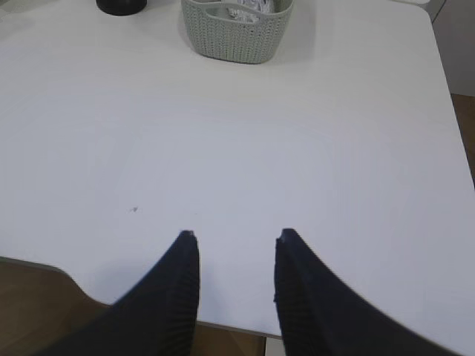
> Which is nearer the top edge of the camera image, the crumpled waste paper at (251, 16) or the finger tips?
the crumpled waste paper at (251, 16)
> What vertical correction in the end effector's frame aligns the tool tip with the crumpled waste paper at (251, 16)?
5.2 centimetres up
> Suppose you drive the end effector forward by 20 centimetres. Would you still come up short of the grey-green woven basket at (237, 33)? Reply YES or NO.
YES
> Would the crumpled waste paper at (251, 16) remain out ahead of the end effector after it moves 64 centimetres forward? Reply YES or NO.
NO
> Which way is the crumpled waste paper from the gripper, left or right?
right
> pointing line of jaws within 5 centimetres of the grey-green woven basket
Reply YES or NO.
YES
